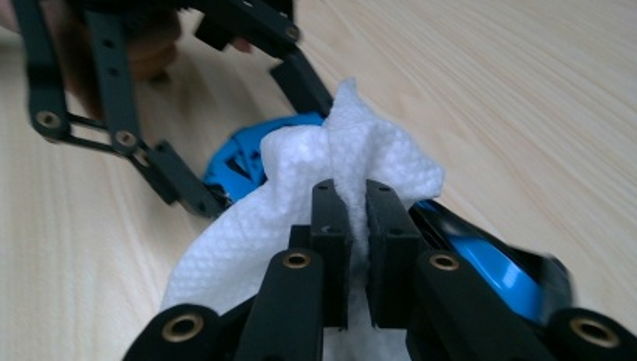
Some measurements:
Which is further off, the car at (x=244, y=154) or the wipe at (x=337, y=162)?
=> car
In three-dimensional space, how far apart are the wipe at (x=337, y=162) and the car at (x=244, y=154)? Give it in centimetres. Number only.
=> 6.9
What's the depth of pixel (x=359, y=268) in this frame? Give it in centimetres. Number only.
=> 8.4
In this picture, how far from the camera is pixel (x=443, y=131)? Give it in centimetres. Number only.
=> 19.1
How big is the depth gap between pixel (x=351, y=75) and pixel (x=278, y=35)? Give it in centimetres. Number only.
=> 6.5
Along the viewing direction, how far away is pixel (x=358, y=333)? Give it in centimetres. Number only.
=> 7.9
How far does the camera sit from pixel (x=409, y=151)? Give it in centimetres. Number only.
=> 10.2
